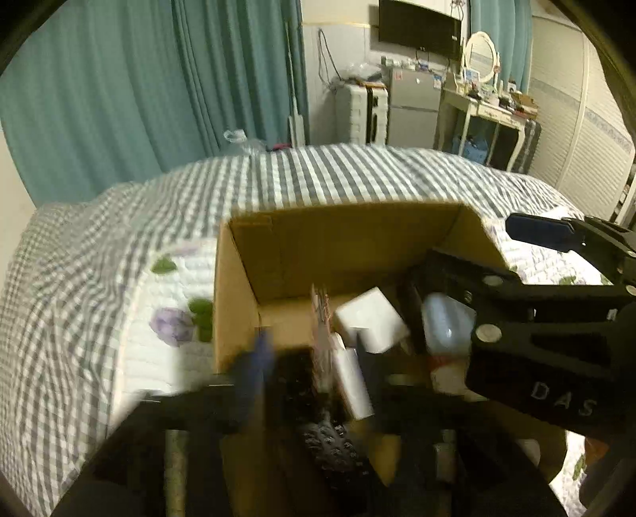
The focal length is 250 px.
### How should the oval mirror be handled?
Hold it gently by its frame and avoid knocking the glass.

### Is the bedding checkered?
Yes, the bedding has a checkered pattern.

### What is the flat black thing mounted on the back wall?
A television

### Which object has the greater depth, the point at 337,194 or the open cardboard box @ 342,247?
The point at 337,194

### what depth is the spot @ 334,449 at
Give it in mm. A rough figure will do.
137 millimetres

